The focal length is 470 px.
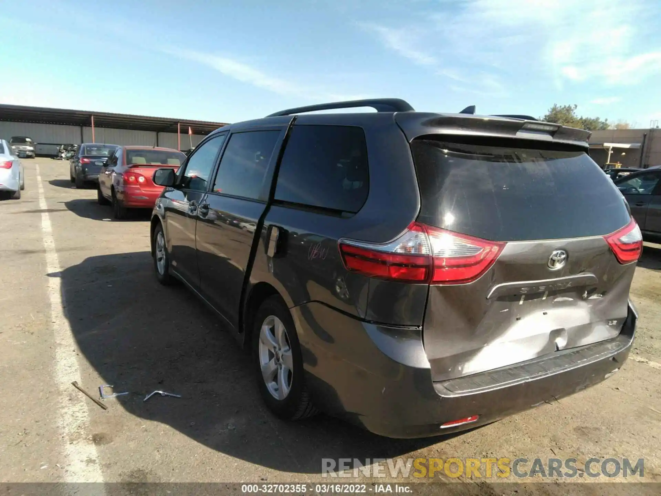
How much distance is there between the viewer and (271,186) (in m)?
3.15

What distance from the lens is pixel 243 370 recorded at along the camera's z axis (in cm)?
365

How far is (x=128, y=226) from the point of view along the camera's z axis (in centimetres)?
1002

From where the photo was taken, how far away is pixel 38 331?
13.9 ft

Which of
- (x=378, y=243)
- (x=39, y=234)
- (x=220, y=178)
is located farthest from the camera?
(x=39, y=234)

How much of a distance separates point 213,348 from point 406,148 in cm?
260

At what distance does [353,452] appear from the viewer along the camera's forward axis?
2713mm

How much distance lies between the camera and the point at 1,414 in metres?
2.95

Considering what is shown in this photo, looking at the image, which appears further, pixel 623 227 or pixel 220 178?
pixel 220 178

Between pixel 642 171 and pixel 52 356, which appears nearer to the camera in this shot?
pixel 52 356

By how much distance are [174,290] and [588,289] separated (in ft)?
14.4

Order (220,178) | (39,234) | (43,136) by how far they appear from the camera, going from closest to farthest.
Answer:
1. (220,178)
2. (39,234)
3. (43,136)

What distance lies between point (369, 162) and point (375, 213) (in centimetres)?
32

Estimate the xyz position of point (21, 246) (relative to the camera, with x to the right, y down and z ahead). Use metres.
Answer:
(-5.07, -0.03, 7.65)

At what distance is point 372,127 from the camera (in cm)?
245

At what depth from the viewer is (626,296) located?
2822 millimetres

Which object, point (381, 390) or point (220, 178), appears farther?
point (220, 178)

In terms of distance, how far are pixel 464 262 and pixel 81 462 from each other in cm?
230

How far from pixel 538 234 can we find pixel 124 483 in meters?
2.45

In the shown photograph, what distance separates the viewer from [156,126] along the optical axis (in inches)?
1754

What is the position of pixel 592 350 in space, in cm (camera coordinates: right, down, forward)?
(147, 57, 261)

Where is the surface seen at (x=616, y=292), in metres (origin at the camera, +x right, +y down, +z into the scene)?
(1.68, 0.26, 2.74)

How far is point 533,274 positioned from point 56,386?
3.22m
